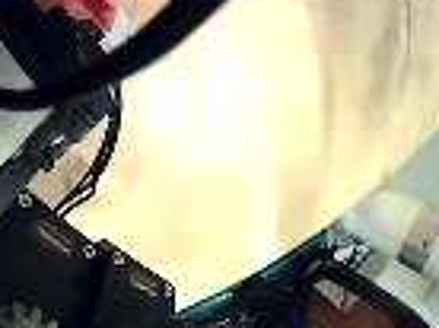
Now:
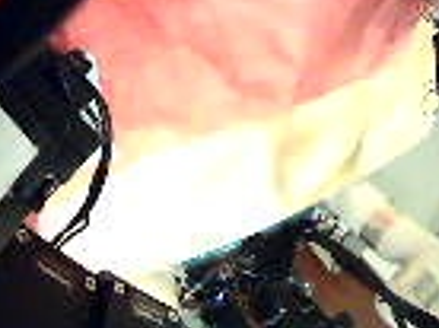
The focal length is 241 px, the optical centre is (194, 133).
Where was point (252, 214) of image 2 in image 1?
[241, 245]
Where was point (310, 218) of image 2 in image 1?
[325, 245]
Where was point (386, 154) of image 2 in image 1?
[406, 150]
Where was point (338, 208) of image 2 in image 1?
[361, 230]
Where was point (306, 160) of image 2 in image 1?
[317, 146]
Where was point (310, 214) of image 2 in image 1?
[325, 240]
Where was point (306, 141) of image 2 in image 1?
[314, 111]
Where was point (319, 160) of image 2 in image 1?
[335, 148]
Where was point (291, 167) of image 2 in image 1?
[295, 156]
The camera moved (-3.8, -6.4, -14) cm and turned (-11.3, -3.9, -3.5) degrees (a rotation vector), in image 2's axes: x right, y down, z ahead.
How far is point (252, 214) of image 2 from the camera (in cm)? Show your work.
Match in image 1: (241, 245)
Lens distortion: too large to triangulate
Depth ≈ 36.5 cm
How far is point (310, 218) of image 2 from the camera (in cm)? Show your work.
Match in image 1: (325, 245)
Lens distortion: too large to triangulate
Depth ≈ 52.0 cm
